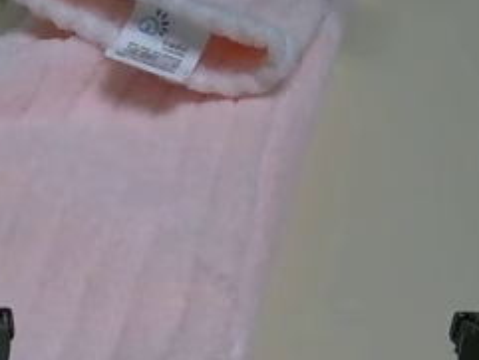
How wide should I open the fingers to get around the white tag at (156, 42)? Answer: 2.7 centimeters
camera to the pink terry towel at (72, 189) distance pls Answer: 22.3 centimeters
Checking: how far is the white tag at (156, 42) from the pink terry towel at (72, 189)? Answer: 5.8 centimeters
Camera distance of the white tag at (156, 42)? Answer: 24.5 centimeters
